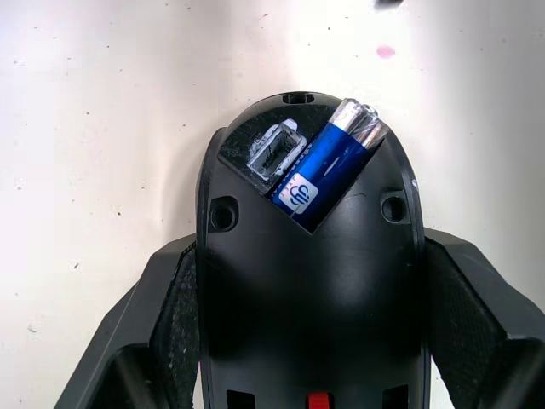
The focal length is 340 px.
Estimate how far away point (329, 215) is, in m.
0.081
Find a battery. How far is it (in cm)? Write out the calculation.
Position in the image: (329, 165)
Opposite edges: (290, 216), (372, 108)
Size in pixels = sqrt((372 - 290)^2 + (216 - 108)^2) = 136 px
Physical size ≈ 3.3 cm
Depth = focal length * physical size / size in pixels = 340 * 3.3 / 136 = 8.2 cm
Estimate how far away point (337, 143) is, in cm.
7.9
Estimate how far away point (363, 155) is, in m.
0.080
